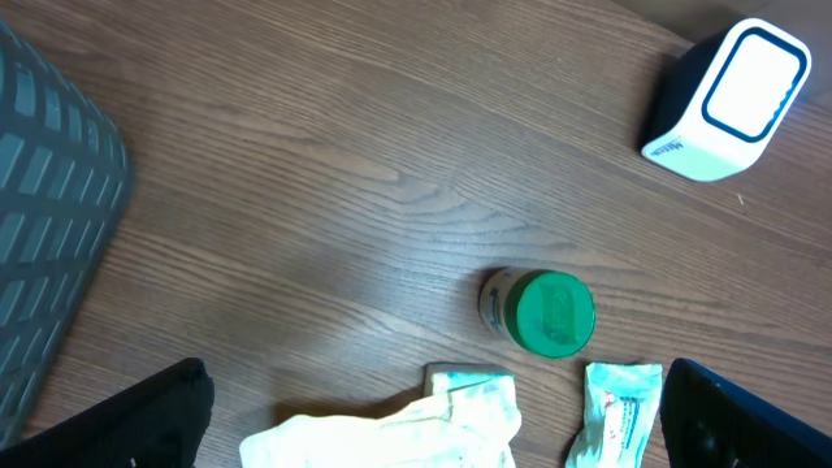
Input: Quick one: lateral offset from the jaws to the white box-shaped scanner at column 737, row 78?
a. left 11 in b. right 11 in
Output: b.
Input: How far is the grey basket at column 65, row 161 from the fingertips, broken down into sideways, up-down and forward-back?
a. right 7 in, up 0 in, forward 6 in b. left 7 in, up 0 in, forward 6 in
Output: b.
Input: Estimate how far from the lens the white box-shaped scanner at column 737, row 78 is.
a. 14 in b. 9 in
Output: a.
